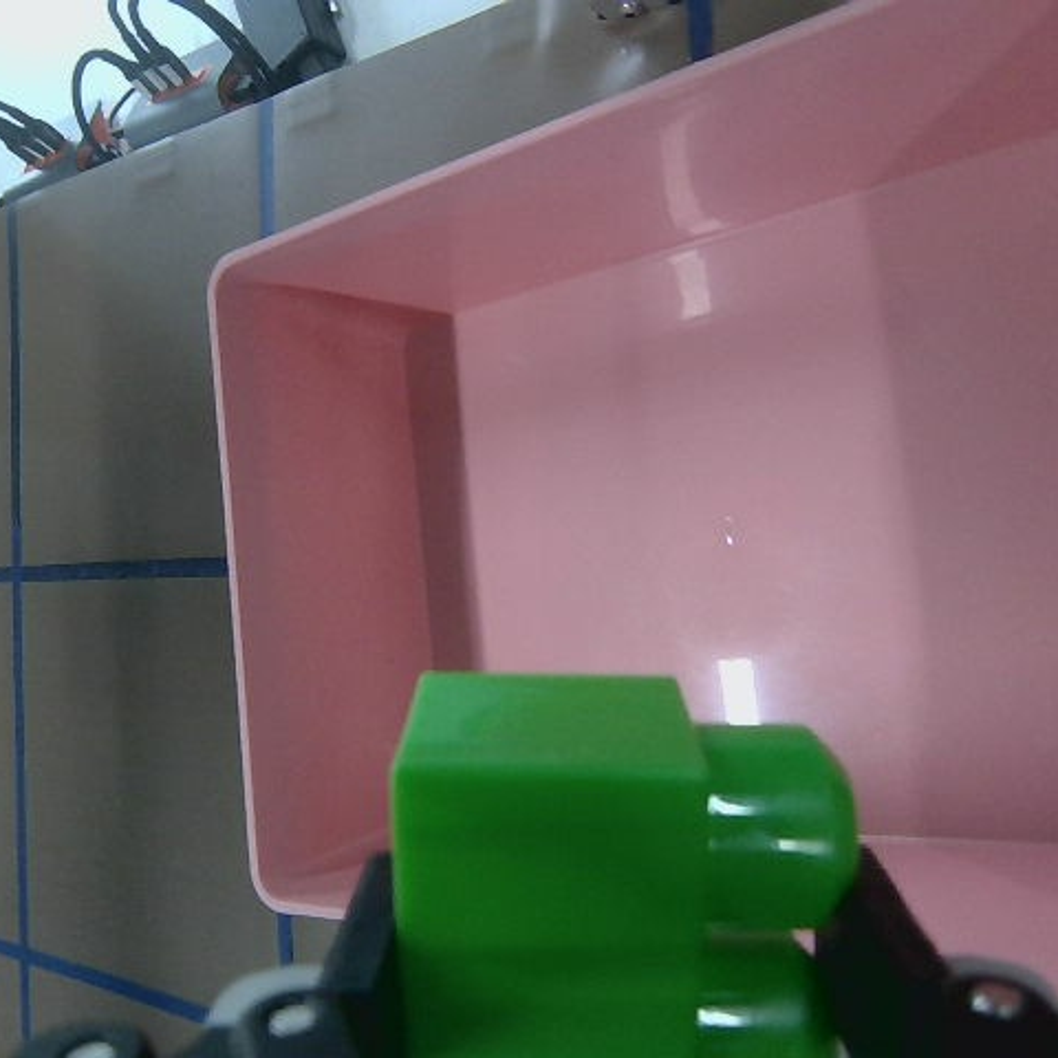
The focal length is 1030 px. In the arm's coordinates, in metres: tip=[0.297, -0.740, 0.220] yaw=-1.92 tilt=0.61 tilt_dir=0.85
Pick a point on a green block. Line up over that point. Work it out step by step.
Green block: pixel (591, 849)
Spot straight below the gripper: (615, 898)
Error right in the picture ≈ 0.016 m (as if seen from straight overhead; perspective puts the point's pixel left of the landing spot)
Error up in the picture ≈ 0.014 m
Picture right, in the arm's axes = (cos(yaw), sin(yaw)) = (cos(-1.92), sin(-1.92)) = (-0.342, -0.940)
Picture up, in the arm's axes = (-sin(yaw), cos(yaw)) = (0.940, -0.342)
Move = error right × picture right + error up × picture up = 0.016 × (-0.342, -0.940) + 0.014 × (0.940, -0.342) = (0.008, -0.020) m
Goal = tip + move = (0.297, -0.740) + (0.008, -0.020) = (0.305, -0.760) m
Length of the move = √(0.008² + (-0.020)²) = 0.022 m
Lined up before the move (within 0.02 m)? 0.022 ≥ 0.02, so no
